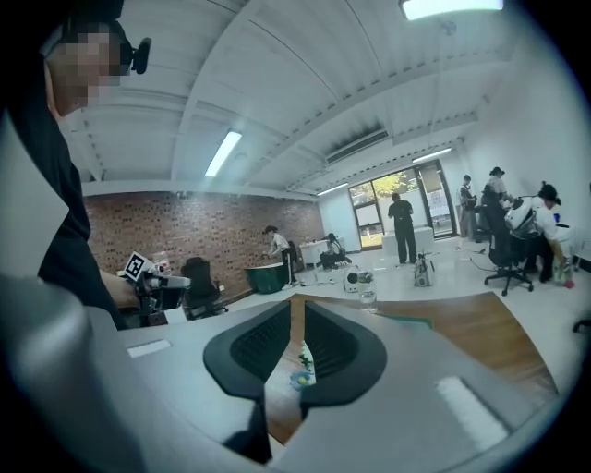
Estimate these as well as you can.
[request] For this image, is the wall located at (184, 230) less than 3.8 ft away from the camera?
[reply] no
[request] Which has the lower depth value, the point at (169, 236) or the point at (382, 217)?
[reply] the point at (169, 236)
[request] Between the point at (382, 217) and the point at (200, 243), how far is it? Roughly is fine.
[reply] about 18 ft
